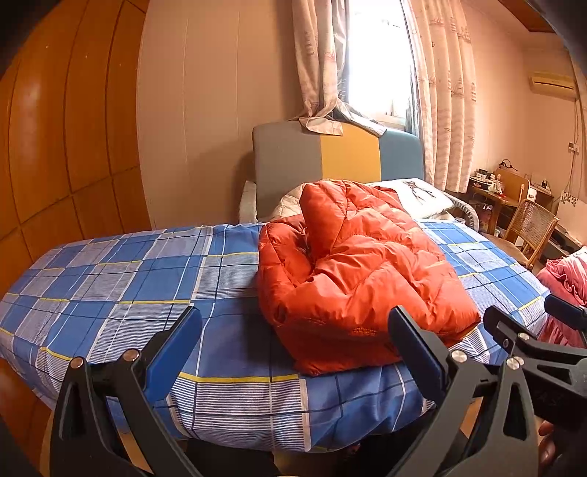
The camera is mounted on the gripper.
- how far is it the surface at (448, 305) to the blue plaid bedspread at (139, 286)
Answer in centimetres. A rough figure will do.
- ~53 cm
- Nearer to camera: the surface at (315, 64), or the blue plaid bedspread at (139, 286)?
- The blue plaid bedspread at (139, 286) is in front.
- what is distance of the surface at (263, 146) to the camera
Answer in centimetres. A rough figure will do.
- Approximately 118 cm.
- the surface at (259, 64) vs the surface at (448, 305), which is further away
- The farther one is the surface at (259, 64).
